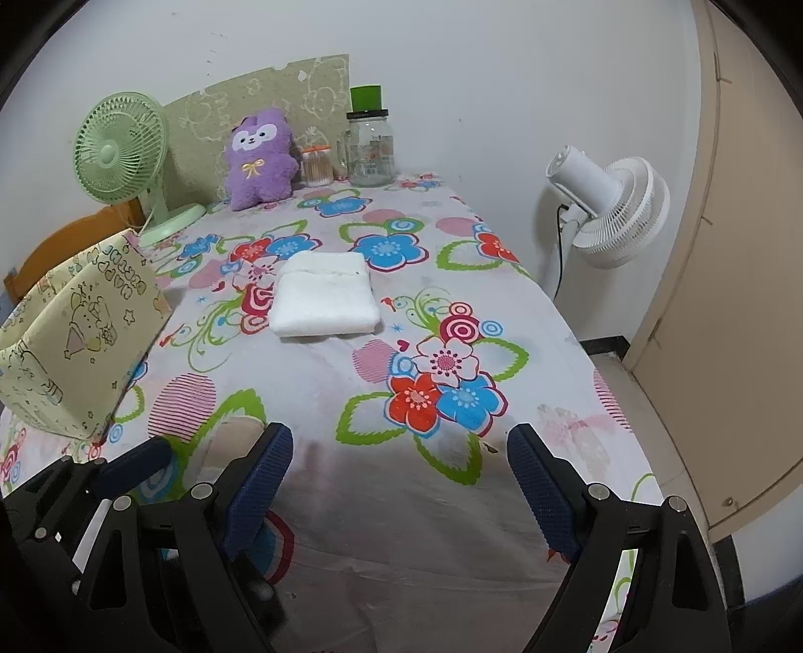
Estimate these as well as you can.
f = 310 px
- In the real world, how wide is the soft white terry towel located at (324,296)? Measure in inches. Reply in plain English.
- I'd estimate 2.6 in.
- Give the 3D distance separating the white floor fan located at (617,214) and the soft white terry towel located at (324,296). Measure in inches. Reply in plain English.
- 23.4 in or so.
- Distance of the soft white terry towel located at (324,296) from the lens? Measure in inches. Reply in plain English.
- Approximately 7.9 in.
